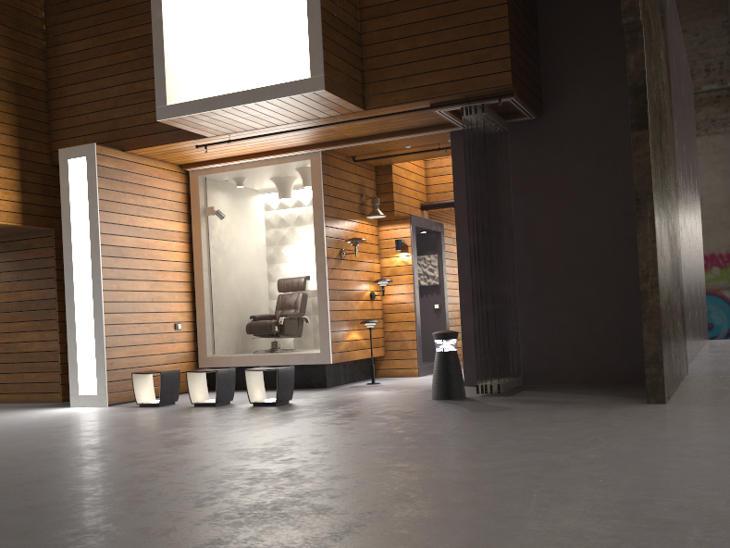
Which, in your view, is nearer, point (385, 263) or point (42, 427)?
point (42, 427)

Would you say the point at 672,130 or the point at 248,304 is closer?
the point at 672,130

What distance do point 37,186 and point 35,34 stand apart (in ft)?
6.38

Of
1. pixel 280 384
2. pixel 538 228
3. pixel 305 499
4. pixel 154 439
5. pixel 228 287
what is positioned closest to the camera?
pixel 305 499

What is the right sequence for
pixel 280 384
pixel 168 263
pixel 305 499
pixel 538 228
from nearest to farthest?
pixel 305 499
pixel 280 384
pixel 538 228
pixel 168 263

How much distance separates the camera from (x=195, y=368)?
11.1m

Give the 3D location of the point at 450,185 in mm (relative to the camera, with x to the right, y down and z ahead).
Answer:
(1342, -1390, 12974)

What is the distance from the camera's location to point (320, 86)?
26.0 ft

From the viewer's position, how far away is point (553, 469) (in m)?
4.26

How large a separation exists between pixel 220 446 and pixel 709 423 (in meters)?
3.41

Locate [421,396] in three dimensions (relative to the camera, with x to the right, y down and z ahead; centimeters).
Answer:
(60, 130, 867)

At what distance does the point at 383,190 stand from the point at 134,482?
791 cm

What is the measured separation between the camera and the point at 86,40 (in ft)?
34.1

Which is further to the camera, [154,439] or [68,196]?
[68,196]

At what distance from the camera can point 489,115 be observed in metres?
8.64

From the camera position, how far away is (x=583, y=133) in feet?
30.2

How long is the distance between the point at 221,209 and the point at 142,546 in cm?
876

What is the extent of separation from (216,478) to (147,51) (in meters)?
6.90

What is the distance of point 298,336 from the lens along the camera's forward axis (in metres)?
11.7

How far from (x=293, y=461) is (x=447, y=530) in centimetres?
197

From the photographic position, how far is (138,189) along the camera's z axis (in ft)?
33.8

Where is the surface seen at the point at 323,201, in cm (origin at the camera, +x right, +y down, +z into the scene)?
(-53, -91, 1039)

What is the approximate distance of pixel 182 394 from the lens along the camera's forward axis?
10685mm
